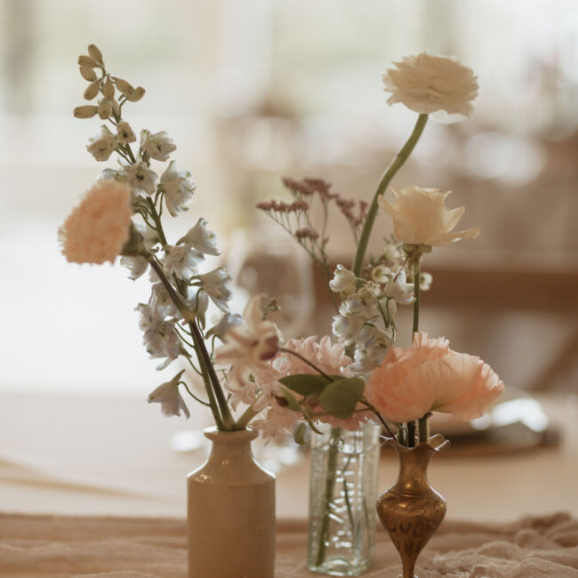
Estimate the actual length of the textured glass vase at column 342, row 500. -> 12.3 cm
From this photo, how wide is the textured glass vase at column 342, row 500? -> 5.5 cm
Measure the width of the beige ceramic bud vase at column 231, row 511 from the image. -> 6.6 cm
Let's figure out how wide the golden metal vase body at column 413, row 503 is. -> 5.0 cm
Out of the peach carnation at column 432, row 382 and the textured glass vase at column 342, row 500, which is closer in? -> the peach carnation
